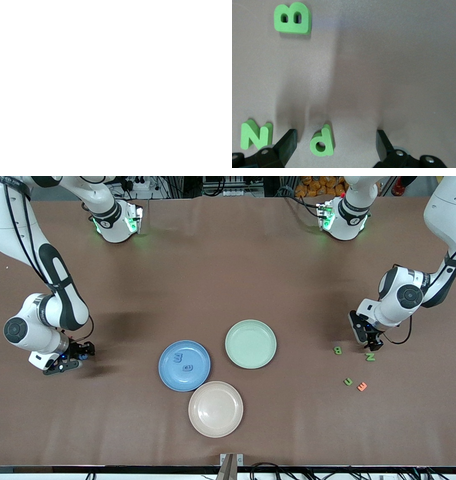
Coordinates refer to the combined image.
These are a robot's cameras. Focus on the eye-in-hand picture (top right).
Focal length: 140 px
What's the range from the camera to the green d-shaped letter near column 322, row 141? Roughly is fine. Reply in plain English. In this image, the depth of the green d-shaped letter near column 322, row 141 is roughly 0.14 metres.
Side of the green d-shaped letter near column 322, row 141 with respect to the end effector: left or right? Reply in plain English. Horizontally, the green d-shaped letter near column 322, row 141 is offset from the gripper to the left.
